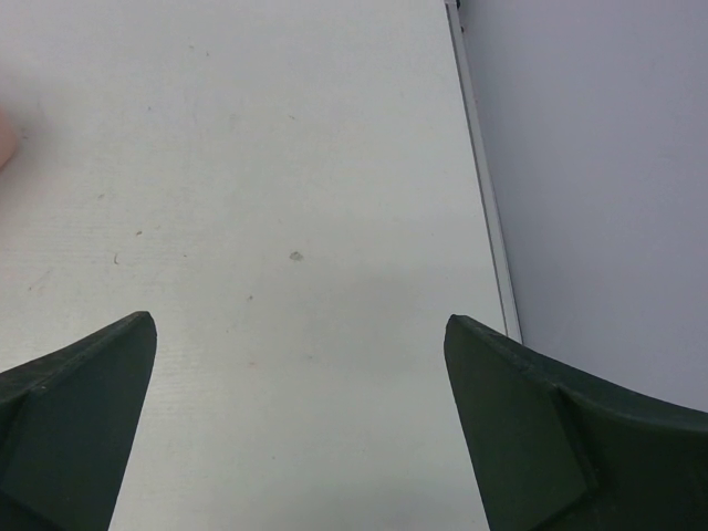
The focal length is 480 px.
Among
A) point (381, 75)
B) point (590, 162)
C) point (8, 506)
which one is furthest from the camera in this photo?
point (381, 75)

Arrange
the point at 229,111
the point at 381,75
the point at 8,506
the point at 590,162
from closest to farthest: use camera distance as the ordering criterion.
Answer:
the point at 8,506
the point at 590,162
the point at 229,111
the point at 381,75

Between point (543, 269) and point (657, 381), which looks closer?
point (657, 381)

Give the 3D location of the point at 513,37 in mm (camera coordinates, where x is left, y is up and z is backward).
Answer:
(-160, 230, -496)

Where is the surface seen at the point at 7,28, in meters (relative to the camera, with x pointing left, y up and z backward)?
(0.322, 0.221, -0.413)

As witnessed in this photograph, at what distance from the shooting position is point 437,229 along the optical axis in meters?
0.448

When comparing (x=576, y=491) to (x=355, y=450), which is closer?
(x=576, y=491)

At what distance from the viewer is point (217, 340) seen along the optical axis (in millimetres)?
368

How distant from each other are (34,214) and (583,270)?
45.1 cm

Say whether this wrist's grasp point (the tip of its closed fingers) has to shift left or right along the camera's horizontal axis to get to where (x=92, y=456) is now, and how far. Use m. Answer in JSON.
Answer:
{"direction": "left", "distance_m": 0.040}

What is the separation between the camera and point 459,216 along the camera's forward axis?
459 millimetres

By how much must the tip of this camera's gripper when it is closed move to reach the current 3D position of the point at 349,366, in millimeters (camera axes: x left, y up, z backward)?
(-13, -63, -238)

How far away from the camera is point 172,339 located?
0.359m

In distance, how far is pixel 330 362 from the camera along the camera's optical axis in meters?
0.384

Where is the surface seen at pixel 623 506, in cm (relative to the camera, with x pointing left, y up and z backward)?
(-3.8, -3.4, -7.1)

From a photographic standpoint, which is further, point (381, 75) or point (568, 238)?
point (381, 75)

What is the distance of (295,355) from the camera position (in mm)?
379

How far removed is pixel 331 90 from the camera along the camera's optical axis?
47.4cm

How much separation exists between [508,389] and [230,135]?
384 mm

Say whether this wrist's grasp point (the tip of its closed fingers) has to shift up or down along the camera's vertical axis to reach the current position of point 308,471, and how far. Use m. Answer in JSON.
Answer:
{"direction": "down", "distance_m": 0.134}

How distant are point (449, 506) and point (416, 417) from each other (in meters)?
0.068

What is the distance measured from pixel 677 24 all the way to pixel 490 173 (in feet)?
0.741

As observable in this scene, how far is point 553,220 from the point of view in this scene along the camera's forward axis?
446 mm

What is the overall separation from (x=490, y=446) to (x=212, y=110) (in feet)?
1.323

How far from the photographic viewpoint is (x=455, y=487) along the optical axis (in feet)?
1.229

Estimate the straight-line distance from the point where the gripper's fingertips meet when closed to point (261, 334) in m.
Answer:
0.239

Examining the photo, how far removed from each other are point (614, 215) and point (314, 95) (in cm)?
28.1
